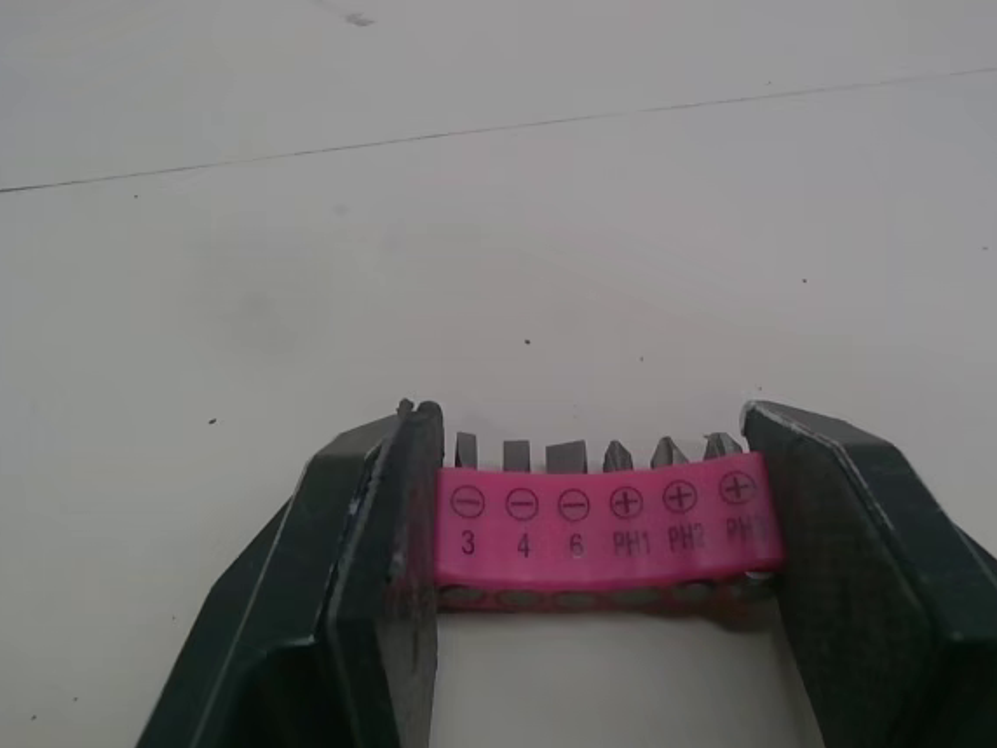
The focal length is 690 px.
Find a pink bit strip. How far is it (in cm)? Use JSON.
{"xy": [574, 539], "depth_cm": 8.9}
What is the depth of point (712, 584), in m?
0.087
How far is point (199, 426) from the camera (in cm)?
11.4
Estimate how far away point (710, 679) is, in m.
0.091
